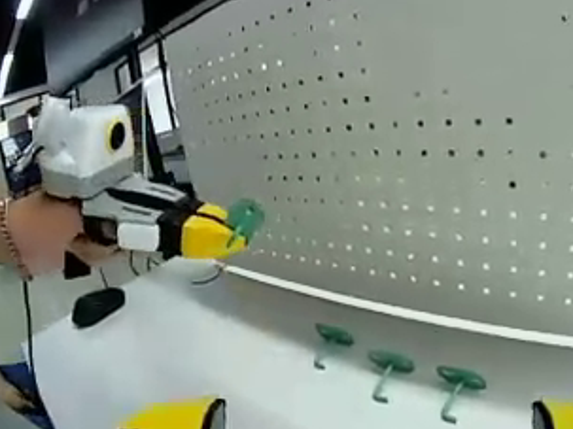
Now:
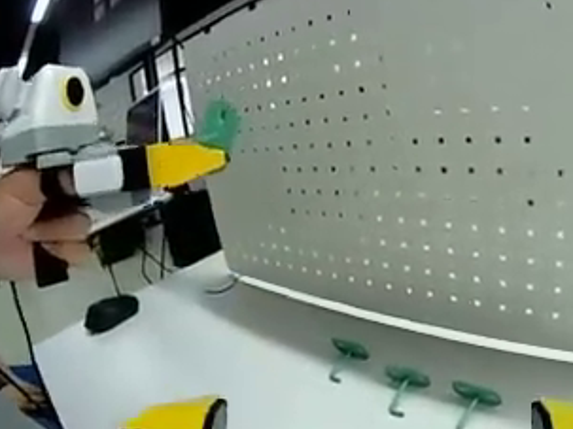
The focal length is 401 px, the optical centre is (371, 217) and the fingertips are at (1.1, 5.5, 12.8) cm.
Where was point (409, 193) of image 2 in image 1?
[390, 178]
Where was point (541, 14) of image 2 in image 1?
out of view
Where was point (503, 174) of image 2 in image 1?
[485, 157]
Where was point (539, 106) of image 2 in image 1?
[523, 89]
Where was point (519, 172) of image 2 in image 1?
[500, 154]
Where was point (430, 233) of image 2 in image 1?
[412, 217]
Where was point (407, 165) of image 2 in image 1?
[388, 149]
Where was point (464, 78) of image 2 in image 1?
[447, 61]
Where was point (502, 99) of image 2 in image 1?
[485, 82]
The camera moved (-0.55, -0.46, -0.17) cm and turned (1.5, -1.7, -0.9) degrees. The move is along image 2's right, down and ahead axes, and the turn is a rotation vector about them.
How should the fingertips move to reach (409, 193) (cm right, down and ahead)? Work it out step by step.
Same point in image 1: (390, 178)
Lens distortion: small
Corrected for the turn = (390, 178) rotated by (-1.5, 1.7, 0.9) degrees = (402, 189)
Disparity in x = 402 - 409 = -7 px, too small to triangulate
Depth by eye: about 37.6 cm
Right of the camera = (x - centre x) * depth / focal length = (409 - 371) * 37.6 / 401 = 3.6 cm
Down from the camera = (y - centre y) * depth / focal length = (193 - 217) * 37.6 / 401 = -2.3 cm
Offset = (right, down, depth) - fingertips = (3.6, -2.3, 37.6) - (1.1, 5.5, 12.8) = (2.5, -7.8, 24.8) cm
Would the fingertips close on that exact spot? no
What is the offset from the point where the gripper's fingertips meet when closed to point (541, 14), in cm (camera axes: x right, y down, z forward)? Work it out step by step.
Same point in image 1: out of view, so can't triangulate
Depth by eye: about 25.2 cm
Right of the camera: about 12.7 cm
Down from the camera: about -15.2 cm
Offset = (right, down, depth) - fingertips = (12.7, -15.2, 25.2) - (1.1, 5.5, 12.8) = (11.6, -20.7, 12.4) cm
Would the fingertips close on that exact spot? no
